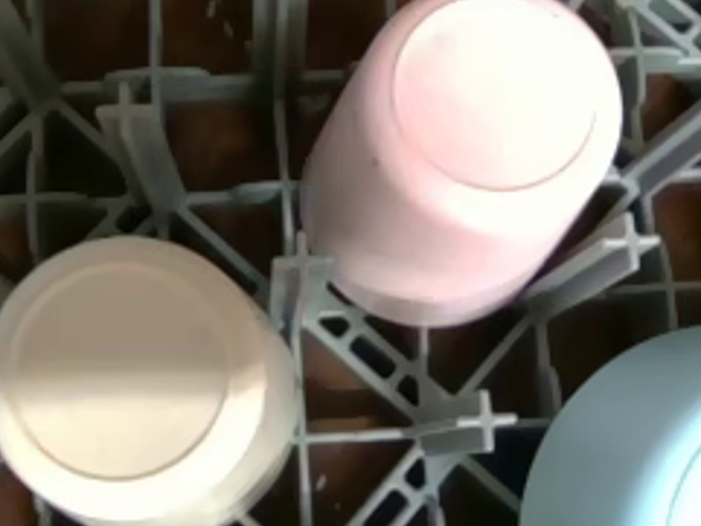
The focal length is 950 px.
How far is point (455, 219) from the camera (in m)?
0.203
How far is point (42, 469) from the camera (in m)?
0.187
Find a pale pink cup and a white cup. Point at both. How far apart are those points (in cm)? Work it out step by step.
Pale pink cup: pixel (469, 138), depth ≈ 20.1 cm
White cup: pixel (138, 390), depth ≈ 18.8 cm
Gap in the image plane ≈ 8.6 cm
Depth gap = 20.1 - 18.8 = 1.3 cm
Total distance = √(gap in the image plane² + depth gap²) = √(8.6² + 1.3²) = 8.7 cm
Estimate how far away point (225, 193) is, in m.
0.291
